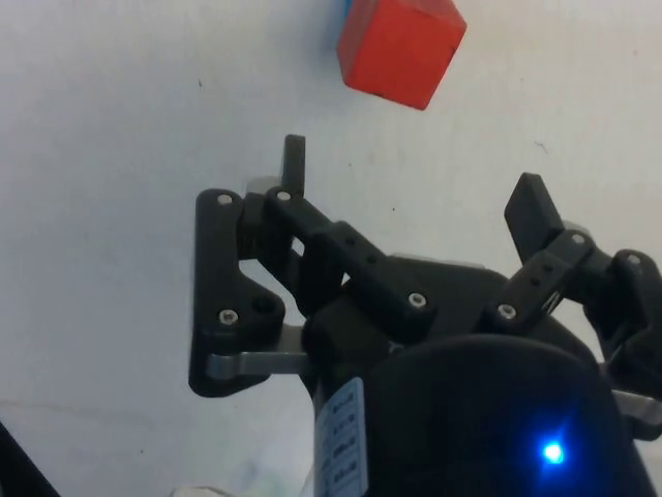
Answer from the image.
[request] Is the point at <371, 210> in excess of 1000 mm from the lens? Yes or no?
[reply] no
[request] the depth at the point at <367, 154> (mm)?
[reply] 477 mm
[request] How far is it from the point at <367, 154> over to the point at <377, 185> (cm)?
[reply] 3.0 cm
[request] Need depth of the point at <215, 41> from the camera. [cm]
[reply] 41.1 cm
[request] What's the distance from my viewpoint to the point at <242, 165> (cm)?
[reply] 47.3 cm
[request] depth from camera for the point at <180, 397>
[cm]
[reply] 65.1 cm
